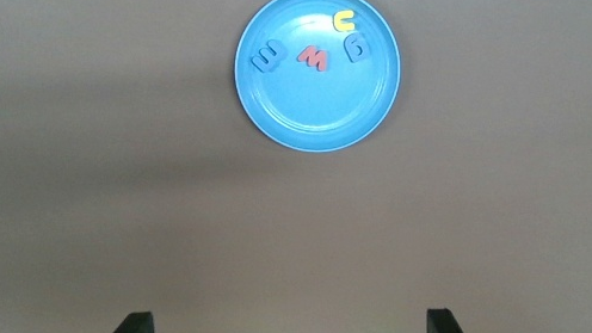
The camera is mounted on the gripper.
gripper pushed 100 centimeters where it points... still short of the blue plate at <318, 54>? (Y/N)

N

